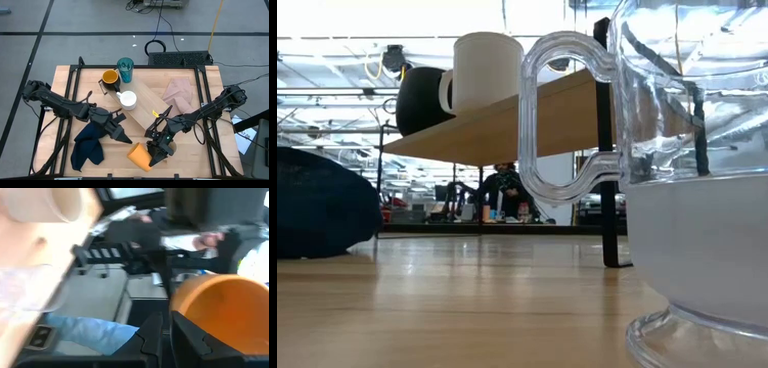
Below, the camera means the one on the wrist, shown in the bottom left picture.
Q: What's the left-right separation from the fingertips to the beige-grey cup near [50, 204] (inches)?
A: left by 6.0 inches
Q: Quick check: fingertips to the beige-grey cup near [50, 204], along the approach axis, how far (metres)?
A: approx. 0.180 metres
